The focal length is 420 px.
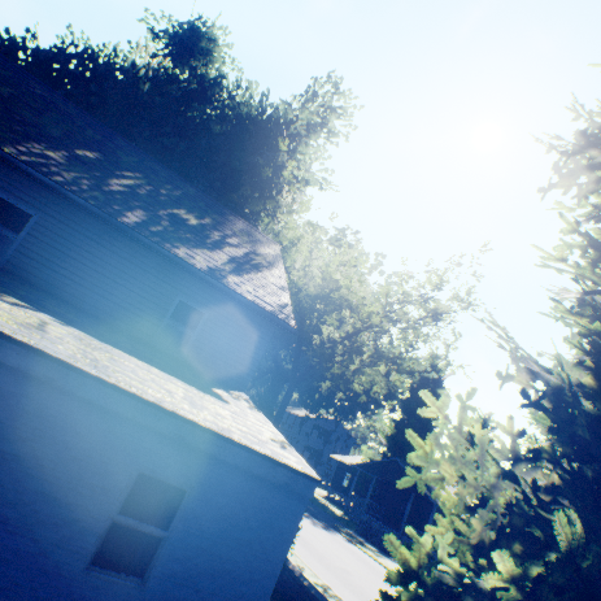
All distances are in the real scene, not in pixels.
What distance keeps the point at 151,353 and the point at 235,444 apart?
4.07 metres

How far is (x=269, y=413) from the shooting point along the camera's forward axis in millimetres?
46006

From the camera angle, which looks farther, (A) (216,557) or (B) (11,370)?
(A) (216,557)

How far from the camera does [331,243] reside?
1994 inches

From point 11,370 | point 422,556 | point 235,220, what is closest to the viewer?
point 422,556

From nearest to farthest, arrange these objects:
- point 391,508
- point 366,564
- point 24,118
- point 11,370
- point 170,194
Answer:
point 11,370
point 24,118
point 170,194
point 366,564
point 391,508

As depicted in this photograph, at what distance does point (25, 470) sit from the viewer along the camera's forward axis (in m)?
5.48

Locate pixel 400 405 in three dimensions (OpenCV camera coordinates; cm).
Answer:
(1149, 1226, 4942)

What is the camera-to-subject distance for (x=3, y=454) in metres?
5.38

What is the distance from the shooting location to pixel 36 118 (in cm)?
1213

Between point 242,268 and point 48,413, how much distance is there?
877 centimetres

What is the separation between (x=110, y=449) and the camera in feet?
19.7

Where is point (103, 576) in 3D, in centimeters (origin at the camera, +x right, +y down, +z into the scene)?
(-285, 396, 583)

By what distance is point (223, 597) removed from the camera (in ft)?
21.8

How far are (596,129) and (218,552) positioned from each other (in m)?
9.47

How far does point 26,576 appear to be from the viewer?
213 inches

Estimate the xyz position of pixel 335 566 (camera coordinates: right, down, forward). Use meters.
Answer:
(1.44, 11.48, 18.15)

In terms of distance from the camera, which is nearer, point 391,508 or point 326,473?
point 391,508

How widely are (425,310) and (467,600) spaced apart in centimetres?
1860

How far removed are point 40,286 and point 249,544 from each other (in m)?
7.76

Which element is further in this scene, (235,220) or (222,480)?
(235,220)

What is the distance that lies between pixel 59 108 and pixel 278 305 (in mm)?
10341

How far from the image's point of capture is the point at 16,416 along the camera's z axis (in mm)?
5479
